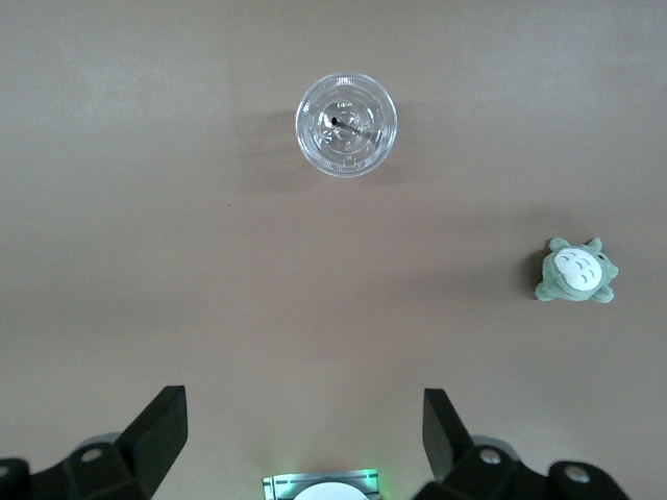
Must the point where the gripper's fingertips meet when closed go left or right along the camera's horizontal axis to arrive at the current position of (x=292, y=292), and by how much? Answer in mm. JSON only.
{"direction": "left", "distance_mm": 53}

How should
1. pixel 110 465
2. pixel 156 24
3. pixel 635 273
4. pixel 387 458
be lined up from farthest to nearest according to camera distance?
pixel 387 458, pixel 635 273, pixel 156 24, pixel 110 465

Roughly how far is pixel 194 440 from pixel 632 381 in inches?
28.68

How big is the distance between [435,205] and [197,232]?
332 millimetres

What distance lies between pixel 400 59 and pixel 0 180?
0.54m

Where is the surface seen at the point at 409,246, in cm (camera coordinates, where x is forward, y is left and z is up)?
(57.8, -10.4, 0.8)

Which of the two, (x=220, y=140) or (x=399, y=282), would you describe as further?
(x=399, y=282)

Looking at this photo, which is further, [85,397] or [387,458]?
[387,458]

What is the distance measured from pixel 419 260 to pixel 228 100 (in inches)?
13.28

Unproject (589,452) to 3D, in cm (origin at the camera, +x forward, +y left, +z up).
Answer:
(70.1, -44.4, -35.3)

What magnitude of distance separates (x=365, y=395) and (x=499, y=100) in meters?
0.48

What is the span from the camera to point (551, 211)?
572mm

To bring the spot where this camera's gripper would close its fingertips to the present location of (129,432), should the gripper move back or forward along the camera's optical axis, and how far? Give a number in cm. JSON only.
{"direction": "back", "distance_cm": 4.7}

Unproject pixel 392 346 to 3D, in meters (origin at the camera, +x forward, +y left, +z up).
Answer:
(0.623, -0.087, -0.146)

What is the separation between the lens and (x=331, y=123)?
386mm

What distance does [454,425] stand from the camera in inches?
4.72

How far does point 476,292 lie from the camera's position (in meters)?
0.60

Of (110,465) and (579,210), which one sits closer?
(110,465)

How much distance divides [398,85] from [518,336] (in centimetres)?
41.8

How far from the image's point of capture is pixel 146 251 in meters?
0.56

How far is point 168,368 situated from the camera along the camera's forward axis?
24.22 inches

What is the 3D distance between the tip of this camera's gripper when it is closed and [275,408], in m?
0.53

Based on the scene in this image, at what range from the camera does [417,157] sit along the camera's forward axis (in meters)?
0.54

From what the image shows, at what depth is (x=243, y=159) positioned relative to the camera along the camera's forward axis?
53.2cm

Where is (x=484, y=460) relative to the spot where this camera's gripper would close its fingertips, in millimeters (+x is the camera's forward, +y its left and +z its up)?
(-62, -48, 6)

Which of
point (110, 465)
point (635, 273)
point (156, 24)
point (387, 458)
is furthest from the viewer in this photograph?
point (387, 458)

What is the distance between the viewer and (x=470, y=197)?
1.842 ft
